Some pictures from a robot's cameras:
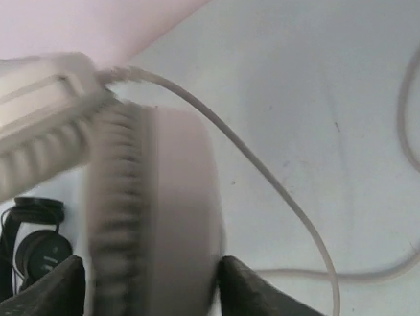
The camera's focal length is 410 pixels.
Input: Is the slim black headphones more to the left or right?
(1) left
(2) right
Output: (1)
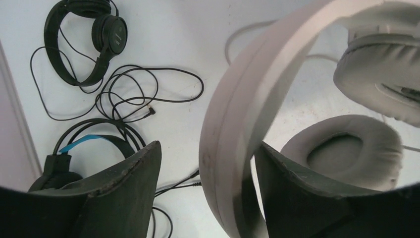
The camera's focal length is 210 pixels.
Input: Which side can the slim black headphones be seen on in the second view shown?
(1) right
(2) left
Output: (2)
